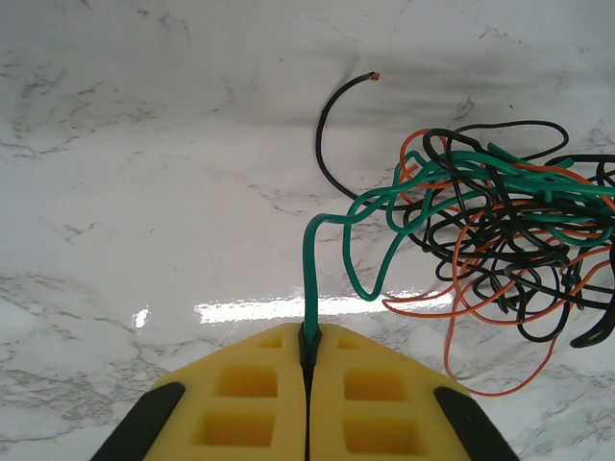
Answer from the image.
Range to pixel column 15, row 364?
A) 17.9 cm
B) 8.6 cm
A
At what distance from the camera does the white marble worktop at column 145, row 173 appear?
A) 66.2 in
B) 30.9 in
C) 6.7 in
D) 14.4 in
C
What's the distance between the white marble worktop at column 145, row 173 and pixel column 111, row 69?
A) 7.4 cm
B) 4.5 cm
B
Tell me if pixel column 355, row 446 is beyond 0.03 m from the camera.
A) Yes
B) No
A
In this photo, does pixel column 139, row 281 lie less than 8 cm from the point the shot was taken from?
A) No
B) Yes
A
